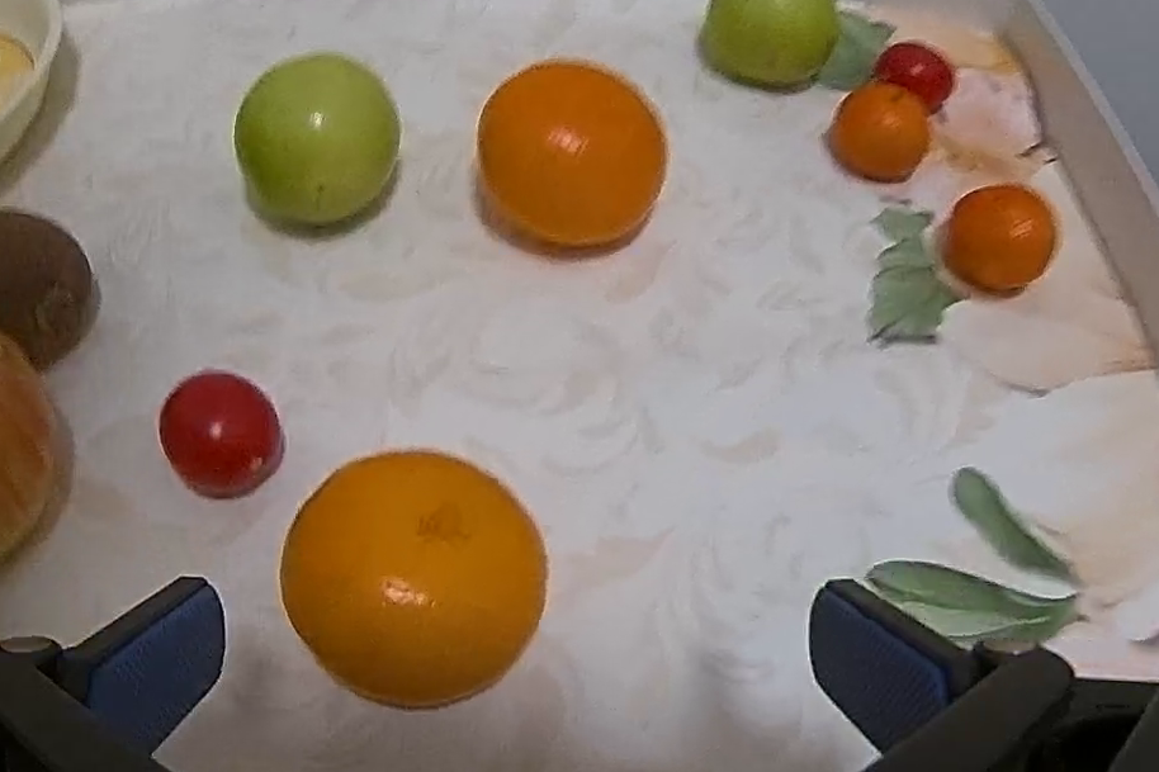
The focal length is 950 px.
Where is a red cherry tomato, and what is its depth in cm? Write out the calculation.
Location: (220, 429)
Opposite edges: (174, 389), (264, 478)
Size in pixels = √((264 − 174)² + (478 − 389)²) = 127 px
Real size ≈ 3.4 cm
Depth = focal length × real size / size in pixels = 950 × 3.4 / 127 = 25.4 cm
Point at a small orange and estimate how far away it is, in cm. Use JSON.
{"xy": [1002, 228], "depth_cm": 27.9}
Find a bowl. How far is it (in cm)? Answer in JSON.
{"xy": [15, 5], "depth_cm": 37.6}
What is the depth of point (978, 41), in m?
0.374
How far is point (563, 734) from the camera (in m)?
0.209
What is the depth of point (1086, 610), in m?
0.221
